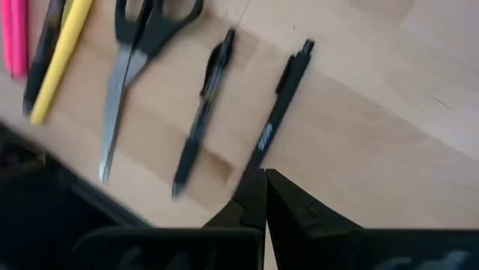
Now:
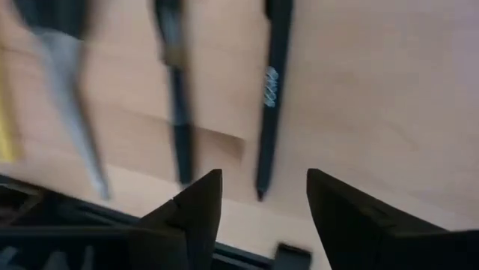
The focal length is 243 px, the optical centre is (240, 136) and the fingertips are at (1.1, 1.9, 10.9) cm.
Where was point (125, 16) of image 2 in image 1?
[187, 57]
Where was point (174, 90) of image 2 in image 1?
[199, 115]
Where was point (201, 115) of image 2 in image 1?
[209, 139]
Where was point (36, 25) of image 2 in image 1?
[122, 40]
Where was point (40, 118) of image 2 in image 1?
[82, 97]
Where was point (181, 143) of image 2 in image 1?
[188, 154]
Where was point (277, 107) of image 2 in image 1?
[264, 152]
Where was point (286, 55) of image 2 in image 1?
[281, 119]
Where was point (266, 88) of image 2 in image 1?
[262, 136]
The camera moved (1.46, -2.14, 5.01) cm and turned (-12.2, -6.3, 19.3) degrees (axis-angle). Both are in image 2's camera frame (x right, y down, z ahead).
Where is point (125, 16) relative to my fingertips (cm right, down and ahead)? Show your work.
In image 1: (187, 57)
Lens distortion: small
Corrected for the turn = (187, 57) rotated by (12.2, 6.3, -19.3) degrees = (177, 18)
Disparity in x = 177 - 125 = 52 px
Pixels from centre = 177 - 240 = -63 px
Depth = (focal length × move right - pixels from centre × move ahead) / disparity = (243 × 1.46 - (-63) × 5.01) / 52 = (354.78 - (-315.63)) / 52 = 670.41 / 52 = 12.9 cm
Right of the camera = (x - centre x) × depth / focal length = (125 - 240) × 12.9 / 243 = -6.1 cm
Down from the camera = (y - centre y) × depth / focal length = (16 - 136) × 12.9 / 243 = -6.4 cm
Offset = (right, down, depth) - fingertips = (-6.1, -6.4, 12.9) - (1.1, 1.9, 10.9) = (-7.2, -8.3, 2.0) cm
Is that point where the fingertips would close? no
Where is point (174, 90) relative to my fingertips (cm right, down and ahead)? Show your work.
In image 1: (199, 115)
Lens distortion: small
Corrected for the turn = (199, 115) rotated by (12.2, 6.3, -19.3) degrees = (211, 74)
Disparity in x = 211 - 174 = 37 px
Pixels from centre = 211 - 240 = -29 px
Depth = (focal length × move right - pixels from centre × move ahead) / disparity = (243 × 1.46 - (-29) × 5.01) / 37 = (354.78 - (-145.29)) / 37 = 500.07 / 37 = 13.5 cm
Right of the camera = (x - centre x) × depth / focal length = (174 - 240) × 13.5 / 243 = -3.7 cm
Down from the camera = (y - centre y) × depth / focal length = (90 - 136) × 13.5 / 243 = -2.6 cm
Offset = (right, down, depth) - fingertips = (-3.7, -2.6, 13.5) - (1.1, 1.9, 10.9) = (-4.8, -4.5, 2.6) cm
Is that point where the fingertips would close? no
